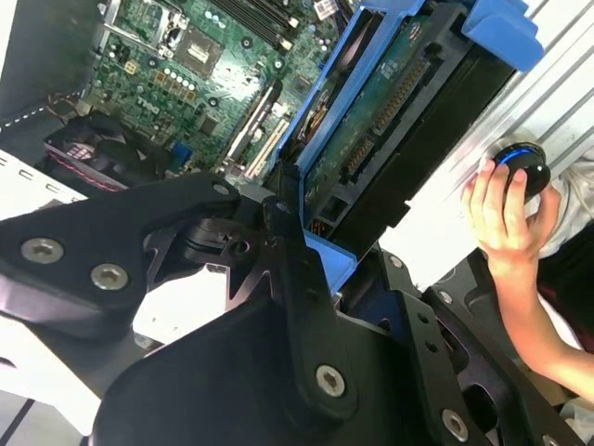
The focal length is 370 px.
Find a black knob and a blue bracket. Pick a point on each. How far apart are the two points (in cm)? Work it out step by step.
Black knob: at (521, 155), depth ≈ 41.7 cm
Blue bracket: at (496, 23), depth ≈ 8.7 cm
Gap in the image plane ≈ 21.2 cm
Depth gap = 41.7 - 8.7 = 33.0 cm
Total distance = sqrt(gap in the image plane^2 + depth gap^2) = sqrt(21.2^2 + 33.0^2) = 39.2 cm
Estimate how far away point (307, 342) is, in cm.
6.8
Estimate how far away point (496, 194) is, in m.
0.419
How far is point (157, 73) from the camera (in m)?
0.394
